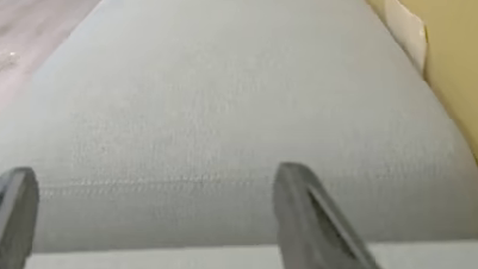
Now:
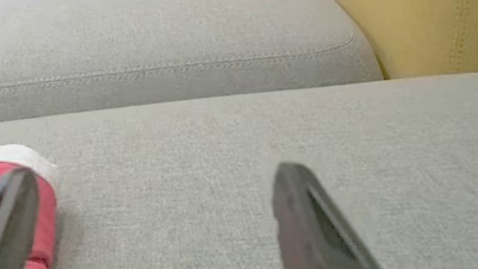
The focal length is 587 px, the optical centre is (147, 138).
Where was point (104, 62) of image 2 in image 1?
[158, 169]
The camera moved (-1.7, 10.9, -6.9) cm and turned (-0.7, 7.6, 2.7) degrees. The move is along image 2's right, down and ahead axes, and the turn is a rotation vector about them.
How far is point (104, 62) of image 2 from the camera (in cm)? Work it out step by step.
Same point in image 1: (158, 169)
Lens distortion: small
Without the rotation = (158, 169) rotated by (0.7, -7.6, -2.7) degrees = (81, 163)
Shift in y = 163 - 62 = 101 px
Pixels from centre = 163 - 138 = 25 px
Depth = (focal length · move down - pixels from centre · move ahead) / shift = (587 · 10.9 - 25 · (-6.9)) / 101 = (6398.3 - (-172.5)) / 101 = 6570.8 / 101 = 65.1 cm
